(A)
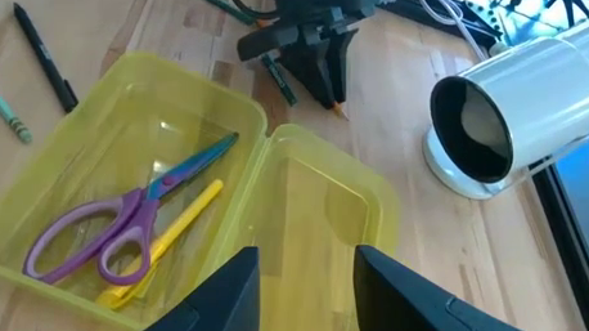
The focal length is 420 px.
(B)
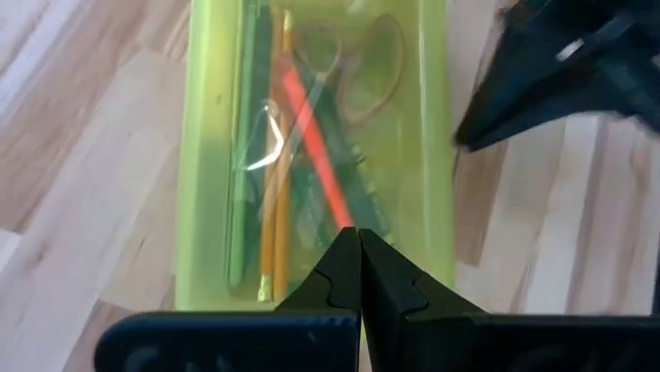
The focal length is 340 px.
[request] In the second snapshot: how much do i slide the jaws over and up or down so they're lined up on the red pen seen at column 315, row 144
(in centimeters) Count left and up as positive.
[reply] [+2.2, +0.9]
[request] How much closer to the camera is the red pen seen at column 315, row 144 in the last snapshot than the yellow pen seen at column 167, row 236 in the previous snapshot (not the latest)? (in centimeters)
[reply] 9.8
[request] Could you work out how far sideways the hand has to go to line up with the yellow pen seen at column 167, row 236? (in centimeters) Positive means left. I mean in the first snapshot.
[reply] +8.5
